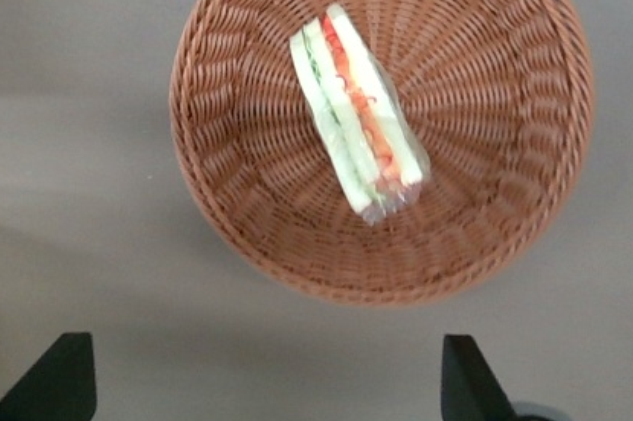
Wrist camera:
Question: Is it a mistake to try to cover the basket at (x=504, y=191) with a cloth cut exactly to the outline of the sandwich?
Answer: yes

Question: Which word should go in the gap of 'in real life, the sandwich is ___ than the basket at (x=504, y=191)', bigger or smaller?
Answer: smaller

